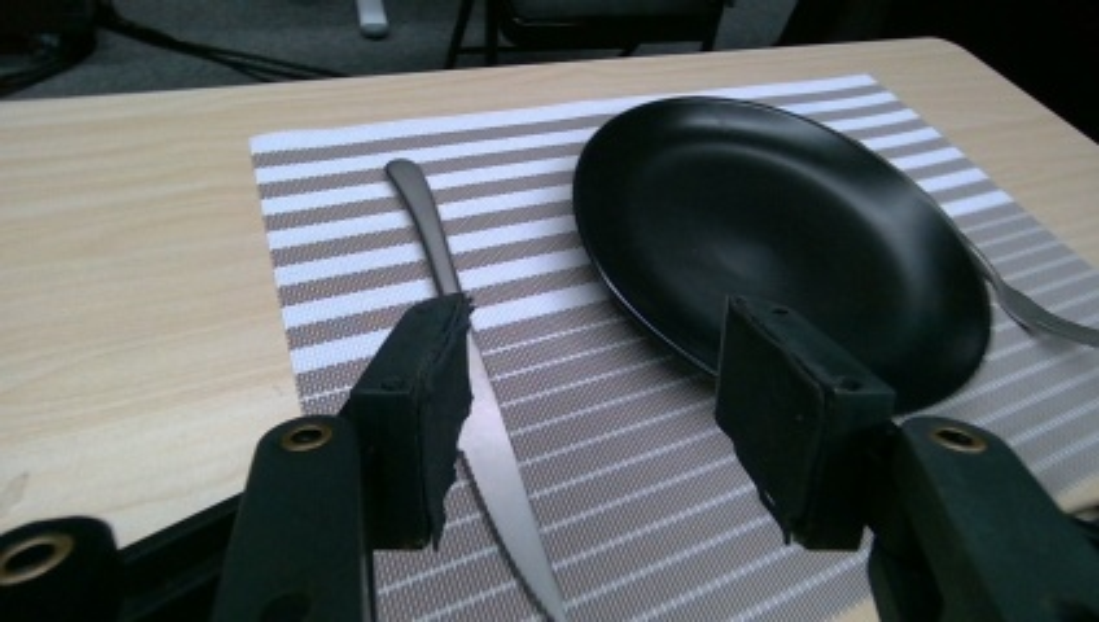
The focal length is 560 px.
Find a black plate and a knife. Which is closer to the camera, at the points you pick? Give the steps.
Black plate: at (734, 200), depth ~ 30.9 cm
Knife: at (485, 447), depth ~ 21.4 cm
Depths: 21.4 < 30.9
Answer: knife
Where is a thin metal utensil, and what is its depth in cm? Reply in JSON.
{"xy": [1035, 317], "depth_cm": 30.2}
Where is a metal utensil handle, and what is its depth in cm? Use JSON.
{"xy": [403, 169], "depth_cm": 28.5}
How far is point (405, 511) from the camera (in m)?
0.077
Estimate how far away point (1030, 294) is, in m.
0.317
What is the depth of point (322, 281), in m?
0.248
